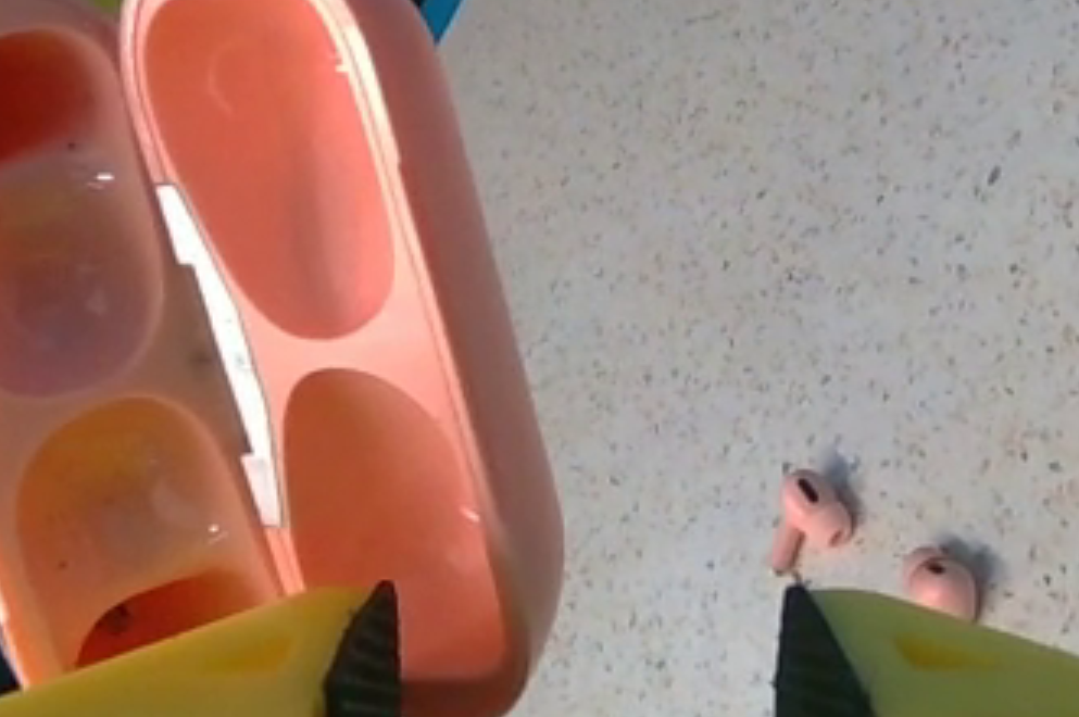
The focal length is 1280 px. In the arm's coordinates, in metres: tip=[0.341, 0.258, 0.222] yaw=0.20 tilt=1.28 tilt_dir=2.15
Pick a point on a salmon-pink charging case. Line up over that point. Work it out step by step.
Salmon-pink charging case: at (177, 252)
Going straight down, the gripper lands at: (587, 650)
Error right in the image: about -0.010 m
Error up in the image: about 0.027 m
Image right, in the arm's axes = (cos(yaw), sin(yaw)) = (cos(0.20), sin(0.20)) = (0.980, 0.199)
Image up, in the arm's axes = (-sin(yaw), cos(yaw)) = (-0.199, 0.980)
Move = error right * image right + error up * image up = -0.010 * (0.980, 0.199) + 0.027 * (-0.199, 0.980) = (-0.015, 0.024) m
Target = tip + move = (0.341, 0.258) + (-0.015, 0.024) = (0.326, 0.282) m
Length of the move = sqrt((-0.015)^2 + 0.024^2) = 0.028 m
Lined up to begin with (within 0.02 m)? 0.028 >= 0.02, so no
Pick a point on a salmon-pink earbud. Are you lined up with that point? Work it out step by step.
Salmon-pink earbud: at (813, 513)
Going straight down, the gripper lands at: (587, 650)
Error right in the image: about -0.149 m, after correcting for the viewing angle (in raw pixels, the point is right of the landing spot)
Error up in the image: about 0.107 m
Image right, in the arm's axes = (cos(yaw), sin(yaw)) = (cos(0.20), sin(0.20)) = (0.980, 0.199)
Image up, in the arm's axes = (-sin(yaw), cos(yaw)) = (-0.199, 0.980)
Move = error right * image right + error up * image up = -0.149 * (0.980, 0.199) + 0.107 * (-0.199, 0.980) = (-0.167, 0.075) m
Target = tip + move = (0.341, 0.258) + (-0.167, 0.075) = (0.174, 0.333) m
Length of the move = sqrt((-0.167)^2 + 0.075^2) = 0.183 m
Lined up (within 0.02 m)? 0.183 >= 0.02, so no
